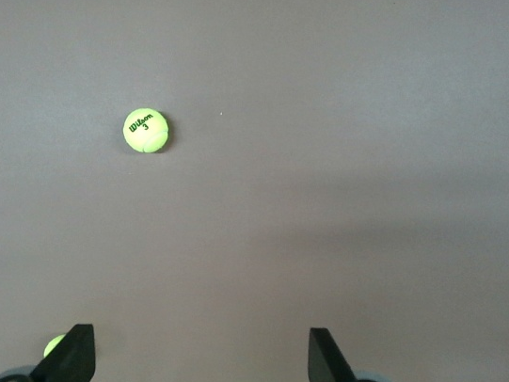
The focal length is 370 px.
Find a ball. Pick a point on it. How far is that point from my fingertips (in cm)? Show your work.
Where the fingertips would meet: pixel (202, 347), depth ≈ 16.4 cm
Ball: pixel (146, 130), depth ≈ 55.0 cm
Forward = object depth - fingertip depth = 55.0 - 16.4 = 38.6 cm
Right of the fingertips ≈ -10.8 cm
Down from the fingertips ≈ -18.3 cm
Distance = sqrt(forward^2 + right^2 + down^2) = sqrt(38.6^2 + (-10.8)^2 + (-18.3)^2) = 44.1 cm
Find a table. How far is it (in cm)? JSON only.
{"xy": [201, 356], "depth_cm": 68.2}
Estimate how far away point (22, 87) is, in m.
0.597
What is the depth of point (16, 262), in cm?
65.0
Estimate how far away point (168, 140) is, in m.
0.613
